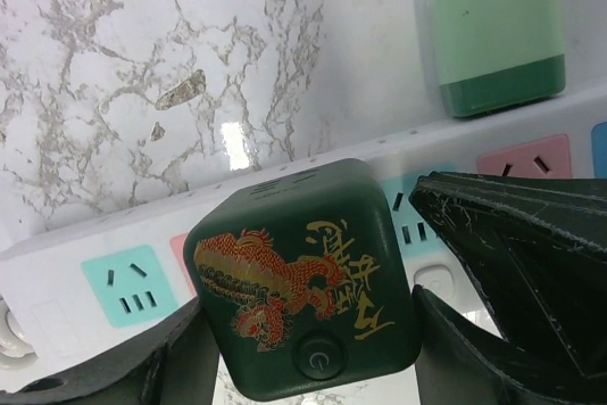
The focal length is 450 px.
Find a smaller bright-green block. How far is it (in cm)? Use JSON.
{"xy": [497, 39], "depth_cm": 15.4}
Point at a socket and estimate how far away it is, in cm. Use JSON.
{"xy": [65, 278], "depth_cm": 19.1}
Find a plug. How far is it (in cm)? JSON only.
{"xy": [304, 289], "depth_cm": 11.7}
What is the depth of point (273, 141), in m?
0.197
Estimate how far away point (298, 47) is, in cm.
18.3
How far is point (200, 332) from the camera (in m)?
0.118
